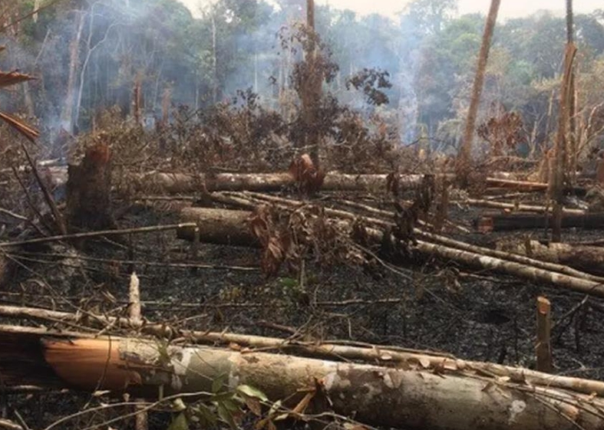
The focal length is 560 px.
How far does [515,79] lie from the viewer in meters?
32.9

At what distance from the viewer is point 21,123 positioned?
2.16m

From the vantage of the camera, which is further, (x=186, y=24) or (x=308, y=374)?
(x=186, y=24)

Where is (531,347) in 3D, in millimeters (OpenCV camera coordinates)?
(1405, 815, 3562)

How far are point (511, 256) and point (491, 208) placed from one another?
421 cm

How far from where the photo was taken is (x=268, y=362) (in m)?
2.34

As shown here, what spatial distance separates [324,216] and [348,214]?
2.72ft

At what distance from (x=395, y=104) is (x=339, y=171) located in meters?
30.2

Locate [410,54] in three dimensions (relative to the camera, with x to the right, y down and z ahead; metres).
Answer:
(8.03, -12.01, 42.09)

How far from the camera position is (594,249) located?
4.70 m

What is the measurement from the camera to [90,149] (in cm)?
521

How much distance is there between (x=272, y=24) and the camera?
41.3m

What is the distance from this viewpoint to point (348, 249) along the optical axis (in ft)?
15.0

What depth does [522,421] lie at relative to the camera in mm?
2168

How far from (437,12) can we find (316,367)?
5620cm

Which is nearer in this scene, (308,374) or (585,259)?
(308,374)

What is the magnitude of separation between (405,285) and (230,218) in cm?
172

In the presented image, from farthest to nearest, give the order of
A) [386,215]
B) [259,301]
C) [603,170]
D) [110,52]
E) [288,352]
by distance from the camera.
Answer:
[110,52] > [603,170] > [386,215] > [259,301] > [288,352]

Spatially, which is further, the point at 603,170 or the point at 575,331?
the point at 603,170

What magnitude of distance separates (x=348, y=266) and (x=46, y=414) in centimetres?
283

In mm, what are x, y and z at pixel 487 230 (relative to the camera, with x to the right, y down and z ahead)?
(2087, 171, 6474)

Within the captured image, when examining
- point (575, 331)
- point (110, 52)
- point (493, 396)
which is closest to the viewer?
point (493, 396)

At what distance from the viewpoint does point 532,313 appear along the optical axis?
4.16 metres
